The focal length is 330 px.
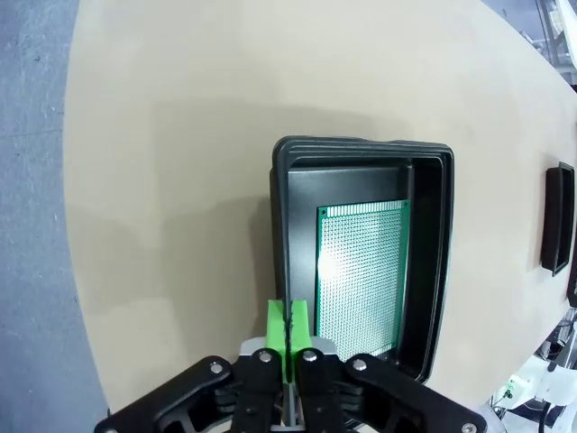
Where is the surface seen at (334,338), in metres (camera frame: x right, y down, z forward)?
(0.028, 0.072, 0.189)

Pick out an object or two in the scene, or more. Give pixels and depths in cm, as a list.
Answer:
- ESD tray [361,152]: 14.3 cm
- BCB [361,271]: 19.0 cm
- table [181,135]: 16.0 cm

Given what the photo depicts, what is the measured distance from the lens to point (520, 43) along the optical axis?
349 millimetres

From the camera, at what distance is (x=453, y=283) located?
0.291m

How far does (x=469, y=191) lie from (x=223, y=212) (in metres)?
0.244

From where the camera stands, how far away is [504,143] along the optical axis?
1.055 feet

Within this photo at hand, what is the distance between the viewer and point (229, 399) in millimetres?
96

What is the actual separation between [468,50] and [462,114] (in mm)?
81

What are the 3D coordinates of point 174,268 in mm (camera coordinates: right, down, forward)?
(-61, 26, 166)

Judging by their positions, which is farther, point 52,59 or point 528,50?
point 52,59

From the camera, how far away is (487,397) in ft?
1.341

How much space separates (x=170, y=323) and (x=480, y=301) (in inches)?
13.25

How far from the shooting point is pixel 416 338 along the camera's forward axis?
0.213m

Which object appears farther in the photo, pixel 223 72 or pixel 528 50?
pixel 528 50

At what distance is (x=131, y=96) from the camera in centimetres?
14.4

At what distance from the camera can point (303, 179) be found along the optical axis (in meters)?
0.165

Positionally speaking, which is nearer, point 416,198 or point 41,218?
point 416,198

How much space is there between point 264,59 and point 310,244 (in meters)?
0.110
